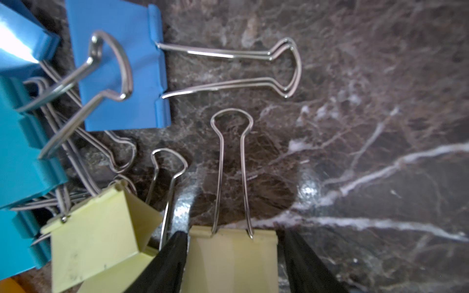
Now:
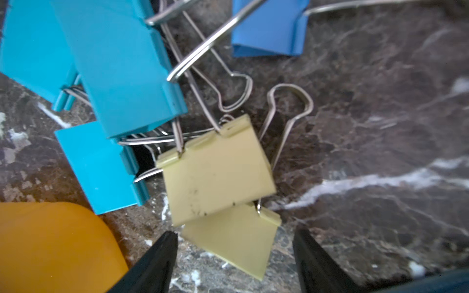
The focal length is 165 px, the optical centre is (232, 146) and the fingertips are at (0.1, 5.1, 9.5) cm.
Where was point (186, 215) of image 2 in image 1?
[65, 280]
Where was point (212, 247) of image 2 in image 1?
out of view
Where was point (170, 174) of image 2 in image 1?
[57, 239]
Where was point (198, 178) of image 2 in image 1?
[79, 242]
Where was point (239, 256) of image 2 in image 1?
out of view
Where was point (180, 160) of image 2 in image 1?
[64, 224]
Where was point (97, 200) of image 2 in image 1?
out of view
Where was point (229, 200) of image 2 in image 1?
[101, 263]
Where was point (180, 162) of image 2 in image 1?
[64, 227]
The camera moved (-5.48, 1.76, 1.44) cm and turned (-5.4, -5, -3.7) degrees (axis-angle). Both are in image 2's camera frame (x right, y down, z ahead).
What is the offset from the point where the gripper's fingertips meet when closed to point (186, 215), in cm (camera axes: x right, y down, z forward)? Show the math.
Same point in image 1: (65, 280)
Lens distortion: small
Corrected for the turn = (65, 280) rotated by (5.4, 5, 3.7) degrees = (94, 238)
Disparity in x = 94 − 186 = -92 px
Pixels from centre = 94 − 232 = -138 px
Depth = (focal length × move right − pixels from centre × move ahead) / disparity = (165 × (-5.48) − (-138) × 1.44) / (-92) = (-904.2 − (-198.72)) / (-92) = -705.48 / (-92) = 7.7 cm
Right of the camera ≈ -2.1 cm
Down from the camera ≈ 3.0 cm
Offset = (right, down, depth) − fingertips = (-2.1, 3.0, 7.7) − (0.1, 5.1, 9.5) = (-2.2, -2.1, -1.8) cm
If I closed now, would that point be between the fingertips? no
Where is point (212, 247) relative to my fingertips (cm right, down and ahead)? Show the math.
Same point in image 1: out of view, so can't triangulate
Depth ≈ 8.9 cm
Right of the camera ≈ -1.1 cm
Down from the camera ≈ 5.0 cm
Offset = (right, down, depth) − fingertips = (-1.1, 5.0, 8.9) − (0.1, 5.1, 9.5) = (-1.2, -0.1, -0.6) cm
If I closed now, would that point be between the fingertips? yes
